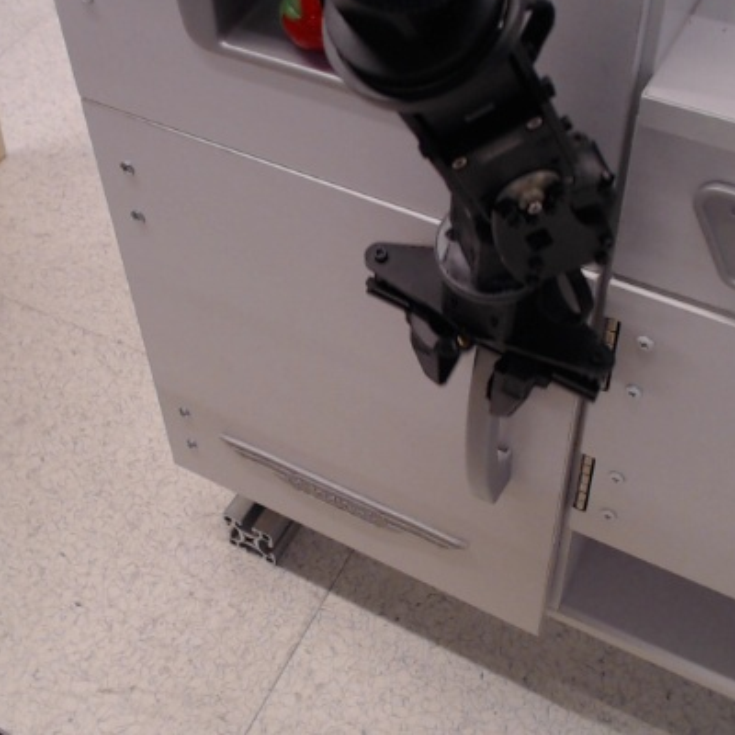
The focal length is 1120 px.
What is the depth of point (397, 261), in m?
0.434
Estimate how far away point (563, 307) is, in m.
0.421
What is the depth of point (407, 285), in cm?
42.9
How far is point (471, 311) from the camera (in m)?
0.407
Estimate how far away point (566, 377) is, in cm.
42.8
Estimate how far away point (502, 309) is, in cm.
39.3
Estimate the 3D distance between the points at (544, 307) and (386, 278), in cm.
6.1
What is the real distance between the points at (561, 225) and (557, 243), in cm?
1.1
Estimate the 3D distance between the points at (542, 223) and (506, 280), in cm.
4.8
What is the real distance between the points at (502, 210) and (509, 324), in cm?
9.4
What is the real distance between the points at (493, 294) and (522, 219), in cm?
5.6
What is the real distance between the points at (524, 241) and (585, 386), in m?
0.110
